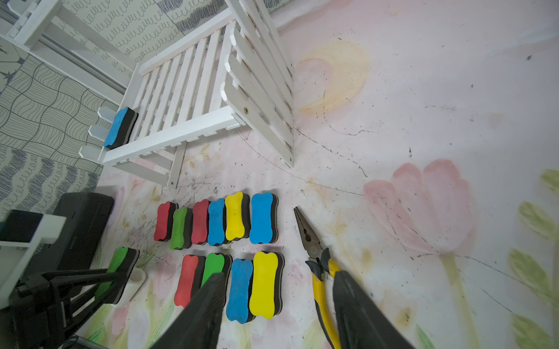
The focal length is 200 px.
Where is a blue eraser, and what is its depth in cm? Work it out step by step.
Position in the image: (116, 126)
Edges: (113, 149), (130, 109)
Span in pixels = √((130 − 113)² + (149 − 109)²) = 43 px
True span ≈ 7.0 cm
Distance from the camera = focal length × true span ÷ span in pixels = 200 × 7.0 ÷ 43 = 32.6 cm
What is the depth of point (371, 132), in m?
0.28
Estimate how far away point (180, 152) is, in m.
0.47
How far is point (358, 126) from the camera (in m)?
0.29
